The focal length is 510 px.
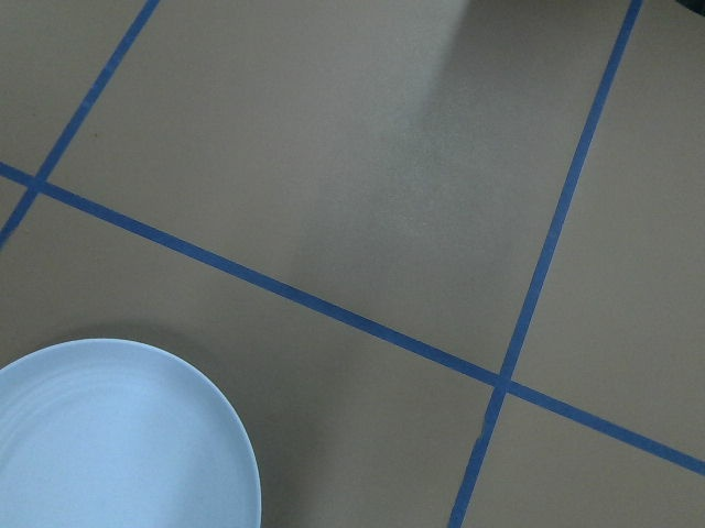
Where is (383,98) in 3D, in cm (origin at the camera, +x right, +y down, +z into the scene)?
(2.6, -14.3, 44.4)

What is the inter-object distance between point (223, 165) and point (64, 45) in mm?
176

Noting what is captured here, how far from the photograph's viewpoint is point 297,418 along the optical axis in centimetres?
38.1

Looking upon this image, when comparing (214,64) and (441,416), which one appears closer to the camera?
(441,416)

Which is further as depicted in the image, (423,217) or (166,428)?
(423,217)

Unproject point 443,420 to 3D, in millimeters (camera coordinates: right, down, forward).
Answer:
(68, 121, 388)

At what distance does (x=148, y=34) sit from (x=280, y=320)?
27.6cm

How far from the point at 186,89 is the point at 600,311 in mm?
392

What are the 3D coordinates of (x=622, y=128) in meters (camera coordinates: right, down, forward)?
(0.240, -0.120, 0.454)

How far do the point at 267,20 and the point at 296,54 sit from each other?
4.3 cm

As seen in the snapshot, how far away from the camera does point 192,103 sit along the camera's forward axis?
16.96 inches

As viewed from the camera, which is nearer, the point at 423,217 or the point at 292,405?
the point at 292,405

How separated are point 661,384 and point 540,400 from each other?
0.10 meters

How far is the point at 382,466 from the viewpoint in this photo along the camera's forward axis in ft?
1.24

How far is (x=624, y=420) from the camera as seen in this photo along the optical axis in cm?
39.7

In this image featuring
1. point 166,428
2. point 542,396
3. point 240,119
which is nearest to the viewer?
point 166,428

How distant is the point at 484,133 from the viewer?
44.3 centimetres

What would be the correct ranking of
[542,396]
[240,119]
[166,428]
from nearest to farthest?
[166,428], [542,396], [240,119]

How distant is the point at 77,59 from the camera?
43.2 cm

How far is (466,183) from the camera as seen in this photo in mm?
432

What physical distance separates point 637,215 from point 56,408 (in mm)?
485

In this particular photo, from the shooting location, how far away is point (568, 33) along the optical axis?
0.47 metres

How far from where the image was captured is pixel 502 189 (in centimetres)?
43.3
